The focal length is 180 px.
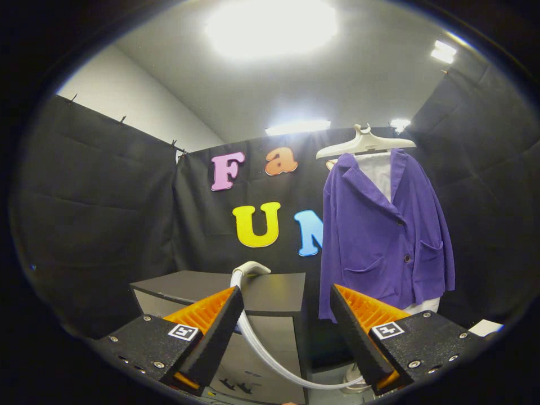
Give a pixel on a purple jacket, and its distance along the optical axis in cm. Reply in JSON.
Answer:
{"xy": [384, 235], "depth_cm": 45.1}

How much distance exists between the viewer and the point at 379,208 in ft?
1.55

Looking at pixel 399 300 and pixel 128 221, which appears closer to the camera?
pixel 399 300

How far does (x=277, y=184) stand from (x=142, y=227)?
94.5 centimetres

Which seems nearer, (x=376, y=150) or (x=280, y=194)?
(x=376, y=150)

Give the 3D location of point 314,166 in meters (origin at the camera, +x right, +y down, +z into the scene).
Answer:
(0.298, -0.284, 1.198)

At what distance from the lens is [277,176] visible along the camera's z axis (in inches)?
49.32

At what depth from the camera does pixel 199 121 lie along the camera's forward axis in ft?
7.69

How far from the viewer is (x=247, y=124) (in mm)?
2873

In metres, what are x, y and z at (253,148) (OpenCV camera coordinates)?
(-0.132, -0.476, 1.352)

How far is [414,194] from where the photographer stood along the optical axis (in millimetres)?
443

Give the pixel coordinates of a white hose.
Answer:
[257,347]

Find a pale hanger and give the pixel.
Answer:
(364, 144)

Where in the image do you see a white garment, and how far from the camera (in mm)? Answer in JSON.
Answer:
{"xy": [381, 171], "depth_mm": 513}

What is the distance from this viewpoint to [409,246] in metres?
0.41

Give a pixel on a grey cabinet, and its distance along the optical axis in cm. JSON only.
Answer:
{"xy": [274, 315], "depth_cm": 31.0}

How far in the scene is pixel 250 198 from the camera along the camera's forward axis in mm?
1249

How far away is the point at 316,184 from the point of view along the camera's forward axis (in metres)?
1.16

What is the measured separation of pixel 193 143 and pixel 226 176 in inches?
49.84

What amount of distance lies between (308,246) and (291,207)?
0.990 feet

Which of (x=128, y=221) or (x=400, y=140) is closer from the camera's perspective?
(x=400, y=140)

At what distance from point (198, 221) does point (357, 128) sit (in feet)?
3.67
